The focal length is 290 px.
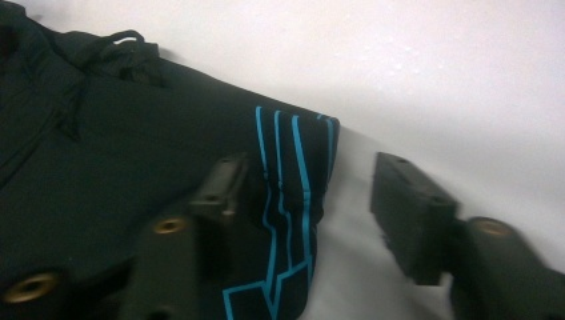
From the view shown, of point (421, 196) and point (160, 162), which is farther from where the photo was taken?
point (160, 162)

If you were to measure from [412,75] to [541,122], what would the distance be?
0.164 ft

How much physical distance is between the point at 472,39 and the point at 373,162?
0.254 feet

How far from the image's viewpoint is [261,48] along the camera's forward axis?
6.61 inches

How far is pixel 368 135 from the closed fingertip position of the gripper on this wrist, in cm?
3.3

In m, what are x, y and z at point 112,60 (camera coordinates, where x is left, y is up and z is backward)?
(0.109, 0.064, -0.185)

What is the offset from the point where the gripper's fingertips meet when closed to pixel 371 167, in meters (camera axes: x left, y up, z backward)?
(-0.026, 0.004, -0.001)

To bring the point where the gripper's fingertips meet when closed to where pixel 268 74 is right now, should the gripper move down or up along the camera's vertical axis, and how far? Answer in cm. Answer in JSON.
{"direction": "up", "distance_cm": 5.3}

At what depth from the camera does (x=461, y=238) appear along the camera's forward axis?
0.062 metres

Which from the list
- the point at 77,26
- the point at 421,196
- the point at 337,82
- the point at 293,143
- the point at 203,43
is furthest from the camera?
the point at 77,26

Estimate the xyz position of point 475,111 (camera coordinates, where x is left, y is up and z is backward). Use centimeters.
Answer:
(-7.6, 1.9, -11.3)

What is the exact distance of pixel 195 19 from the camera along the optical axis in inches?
8.08

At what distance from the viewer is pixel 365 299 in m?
0.092

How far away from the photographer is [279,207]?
0.314 ft

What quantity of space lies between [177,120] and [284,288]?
0.304 feet

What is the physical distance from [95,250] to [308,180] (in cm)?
8.5

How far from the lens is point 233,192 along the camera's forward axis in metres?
0.076

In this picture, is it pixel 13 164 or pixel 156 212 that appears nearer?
pixel 156 212

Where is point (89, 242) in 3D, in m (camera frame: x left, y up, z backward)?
(0.075, -0.032, -0.112)

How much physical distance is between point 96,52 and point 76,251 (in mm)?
141

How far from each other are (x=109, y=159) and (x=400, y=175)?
0.132 m

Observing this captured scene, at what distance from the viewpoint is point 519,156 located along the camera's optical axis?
0.100 meters

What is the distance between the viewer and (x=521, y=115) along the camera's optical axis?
107mm

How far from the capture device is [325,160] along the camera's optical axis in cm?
9.4

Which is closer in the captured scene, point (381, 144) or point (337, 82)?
point (381, 144)

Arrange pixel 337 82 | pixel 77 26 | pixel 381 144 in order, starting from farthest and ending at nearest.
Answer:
pixel 77 26, pixel 337 82, pixel 381 144

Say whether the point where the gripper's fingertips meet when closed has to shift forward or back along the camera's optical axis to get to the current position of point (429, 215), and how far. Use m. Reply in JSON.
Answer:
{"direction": "back", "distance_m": 0.049}
